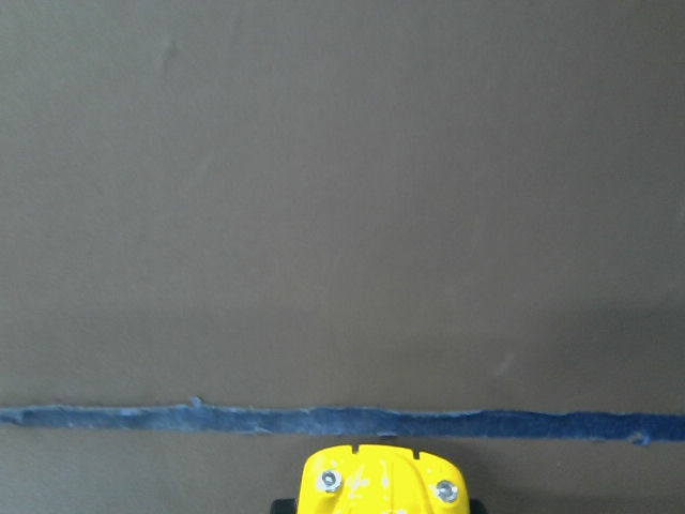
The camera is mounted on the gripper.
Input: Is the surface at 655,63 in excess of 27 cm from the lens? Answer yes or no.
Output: no
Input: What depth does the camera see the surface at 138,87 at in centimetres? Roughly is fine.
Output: about 14 cm
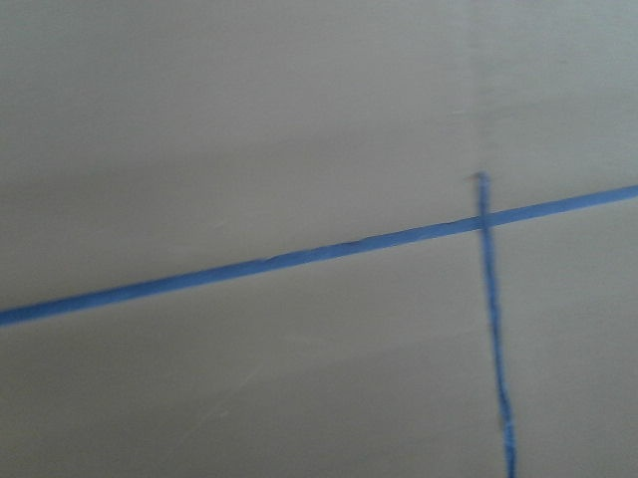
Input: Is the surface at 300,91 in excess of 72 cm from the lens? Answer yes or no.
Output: no
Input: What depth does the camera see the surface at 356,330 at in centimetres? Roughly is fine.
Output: about 35 cm
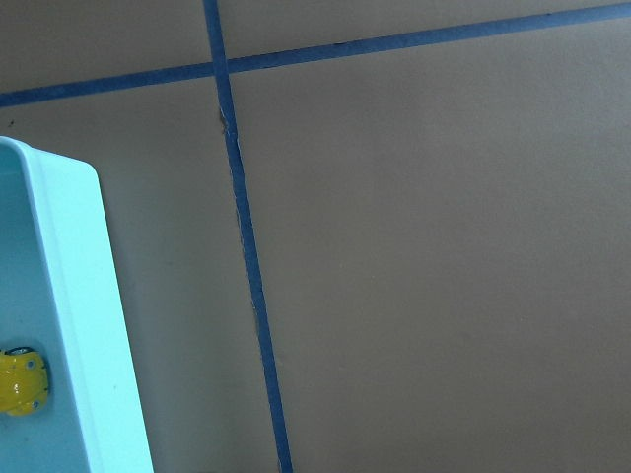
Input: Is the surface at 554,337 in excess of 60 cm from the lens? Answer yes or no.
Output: no
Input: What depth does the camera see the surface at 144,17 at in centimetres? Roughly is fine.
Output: about 33 cm
